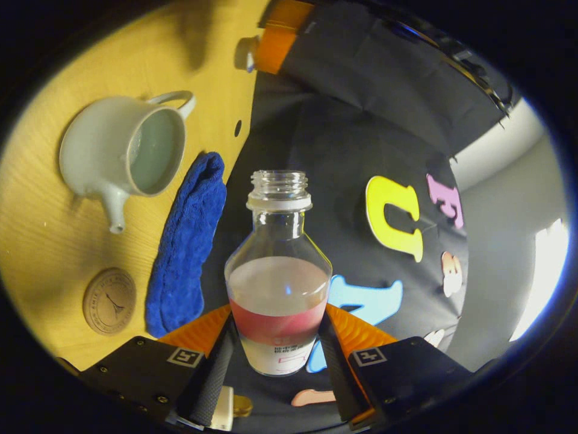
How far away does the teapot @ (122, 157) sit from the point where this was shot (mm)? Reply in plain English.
The z-distance from the camera to the teapot @ (122, 157) is 53mm.
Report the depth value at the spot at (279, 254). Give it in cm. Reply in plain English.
The spot at (279, 254) has a depth from the camera of 8.5cm.
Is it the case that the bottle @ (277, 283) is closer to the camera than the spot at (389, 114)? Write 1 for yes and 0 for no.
1
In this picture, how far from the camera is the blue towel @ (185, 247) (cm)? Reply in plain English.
Seen from the camera, the blue towel @ (185, 247) lies at a depth of 25.7cm.
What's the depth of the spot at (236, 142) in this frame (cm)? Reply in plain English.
The spot at (236, 142) appears at a camera distance of 51.3cm.
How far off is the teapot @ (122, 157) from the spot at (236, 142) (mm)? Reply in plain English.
The distance from the spot at (236, 142) to the teapot @ (122, 157) is 517mm.
